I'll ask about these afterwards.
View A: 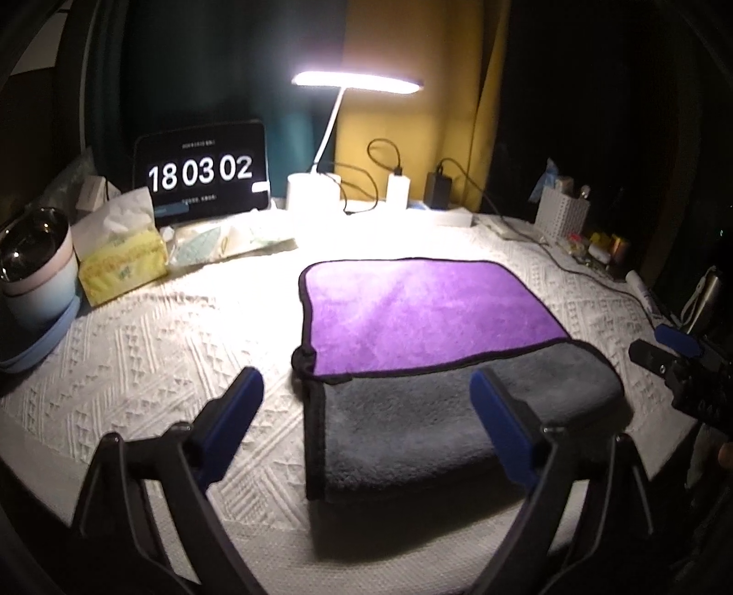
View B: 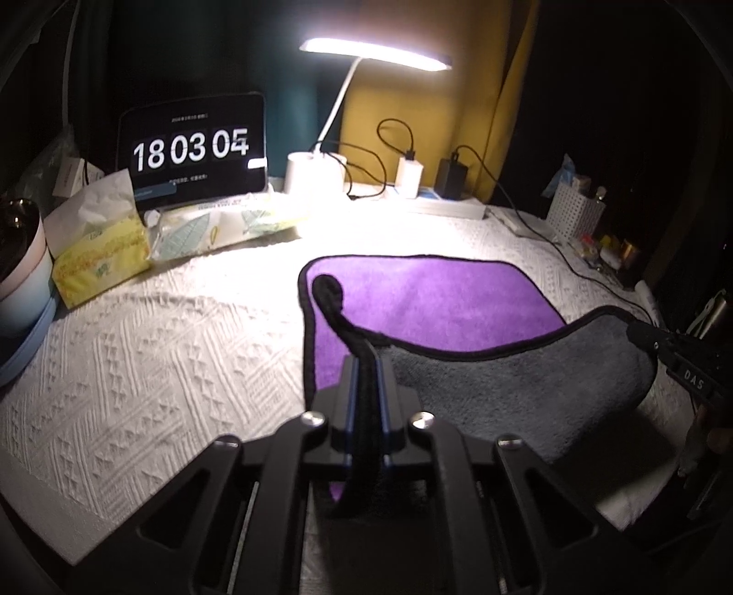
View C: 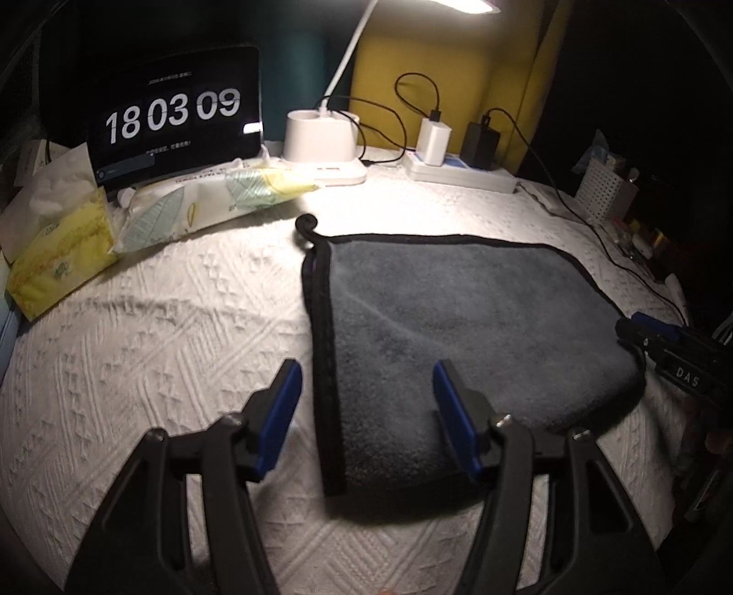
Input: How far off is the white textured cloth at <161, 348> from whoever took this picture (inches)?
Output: 5.5
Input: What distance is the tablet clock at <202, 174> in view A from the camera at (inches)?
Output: 15.1
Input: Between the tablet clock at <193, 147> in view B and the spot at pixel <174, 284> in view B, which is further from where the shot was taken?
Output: tablet clock at <193, 147> in view B
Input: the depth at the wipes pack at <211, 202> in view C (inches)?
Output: 7.7
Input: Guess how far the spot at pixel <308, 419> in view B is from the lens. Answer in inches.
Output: 3.0
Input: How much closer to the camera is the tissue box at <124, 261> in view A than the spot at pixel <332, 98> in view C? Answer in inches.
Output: 3.7
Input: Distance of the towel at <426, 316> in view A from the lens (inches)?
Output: 11.0
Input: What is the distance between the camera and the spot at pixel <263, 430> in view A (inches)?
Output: 6.6
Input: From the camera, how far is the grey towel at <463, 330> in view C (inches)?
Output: 6.9
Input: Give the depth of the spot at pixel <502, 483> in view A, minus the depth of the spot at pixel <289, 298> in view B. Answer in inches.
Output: -4.3
